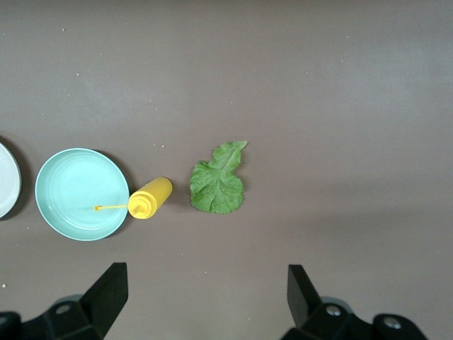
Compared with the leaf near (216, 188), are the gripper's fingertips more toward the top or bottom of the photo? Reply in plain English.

The gripper's fingertips are closer to the bottom edge than the leaf near (216, 188).

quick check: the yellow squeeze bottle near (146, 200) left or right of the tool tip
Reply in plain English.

Aligning the TCP with the yellow squeeze bottle near (146, 200) requires a shift to the left.

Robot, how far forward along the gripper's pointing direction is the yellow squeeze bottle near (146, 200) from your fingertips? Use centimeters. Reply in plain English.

For the fingertips to be even with the yellow squeeze bottle near (146, 200), the arm must advance 27.7 cm.

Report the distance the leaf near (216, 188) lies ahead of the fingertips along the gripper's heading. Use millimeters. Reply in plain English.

The along-axis distance from the fingertips to the leaf near (216, 188) works out to 413 mm.

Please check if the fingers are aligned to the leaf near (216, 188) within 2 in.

yes

